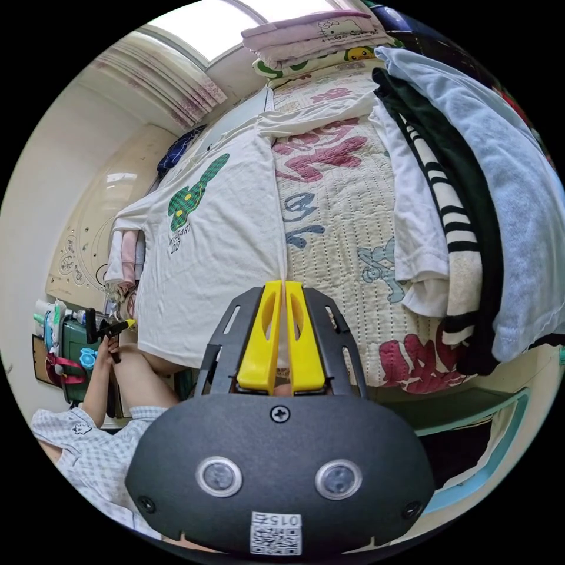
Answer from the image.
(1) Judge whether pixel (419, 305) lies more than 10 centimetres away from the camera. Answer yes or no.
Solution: yes
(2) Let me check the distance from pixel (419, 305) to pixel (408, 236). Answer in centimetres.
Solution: around 10.5 centimetres
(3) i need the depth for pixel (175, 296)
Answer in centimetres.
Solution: around 48.5 centimetres
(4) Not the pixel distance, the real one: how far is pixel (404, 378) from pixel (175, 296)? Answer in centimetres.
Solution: around 63.5 centimetres
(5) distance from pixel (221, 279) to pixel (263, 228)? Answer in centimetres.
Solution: around 15.6 centimetres
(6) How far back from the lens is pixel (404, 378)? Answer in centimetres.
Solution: around 21.1 centimetres
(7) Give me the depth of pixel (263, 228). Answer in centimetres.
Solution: around 36.7 centimetres
